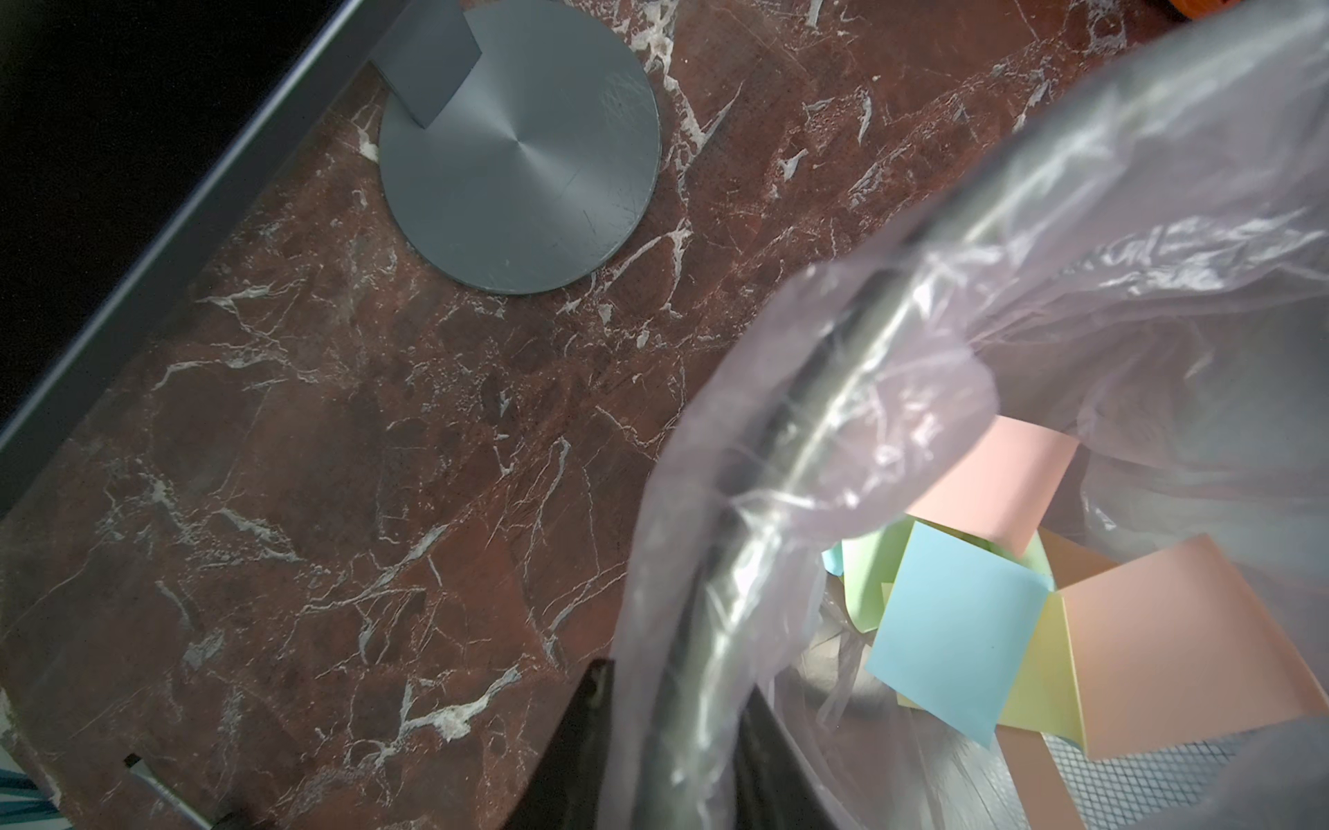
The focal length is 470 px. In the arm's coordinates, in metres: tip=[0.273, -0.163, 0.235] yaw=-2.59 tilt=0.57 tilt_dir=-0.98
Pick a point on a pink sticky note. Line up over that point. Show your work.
Pink sticky note: at (990, 499)
Going straight down, the gripper lands at: (663, 674)
Gap right in the image ~ 0.140 m
Gap up in the image ~ 0.025 m
Image right, in the arm's axes = (cos(yaw), sin(yaw)) = (cos(-2.59), sin(-2.59)) = (-0.852, -0.524)
Image up, in the arm's axes = (-sin(yaw), cos(yaw)) = (0.524, -0.852)
Move = gap right * image right + gap up * image up = 0.140 * (-0.852, -0.524) + 0.025 * (0.524, -0.852) = (-0.106, -0.095) m
Target = tip + move = (0.273, -0.163) + (-0.106, -0.095) = (0.167, -0.258) m
Distance to move = sqrt((-0.106)**2 + (-0.095)**2) = 0.142 m
Lined up before the move (within 0.02 m)? 0.142 >= 0.02, so no
